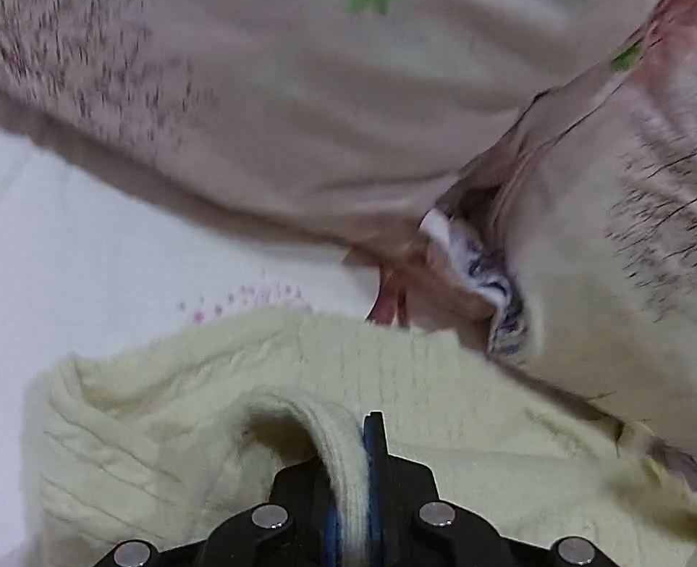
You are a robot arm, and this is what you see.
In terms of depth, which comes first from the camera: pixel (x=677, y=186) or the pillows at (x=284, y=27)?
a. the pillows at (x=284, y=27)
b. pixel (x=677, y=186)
a. the pillows at (x=284, y=27)
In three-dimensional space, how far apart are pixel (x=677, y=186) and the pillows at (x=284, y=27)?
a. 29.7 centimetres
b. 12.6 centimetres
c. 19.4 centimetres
c. 19.4 centimetres
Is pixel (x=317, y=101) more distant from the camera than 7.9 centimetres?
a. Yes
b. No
a. Yes
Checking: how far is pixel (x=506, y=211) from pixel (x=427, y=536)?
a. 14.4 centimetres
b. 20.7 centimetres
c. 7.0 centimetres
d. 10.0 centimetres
b. 20.7 centimetres
